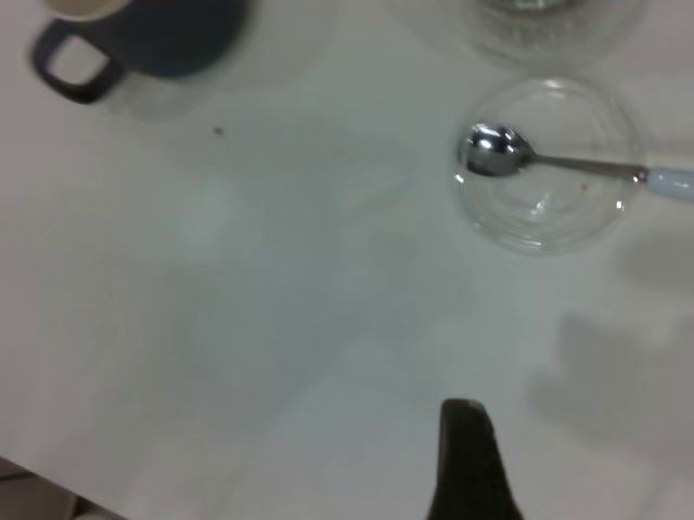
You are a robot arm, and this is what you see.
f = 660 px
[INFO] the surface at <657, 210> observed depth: 31.4 centimetres
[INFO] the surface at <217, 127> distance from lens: 39.0 centimetres
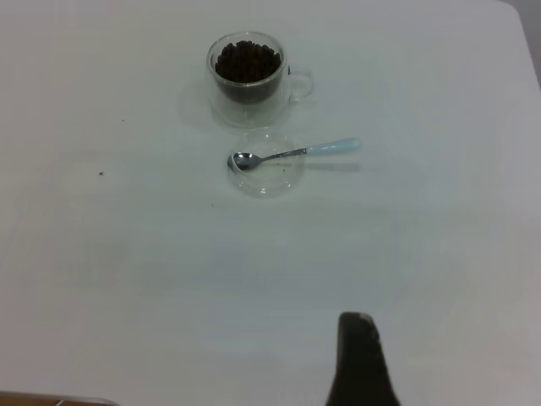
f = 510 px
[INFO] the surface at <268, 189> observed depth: 55.7 centimetres
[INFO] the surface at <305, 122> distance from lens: 60.6 centimetres
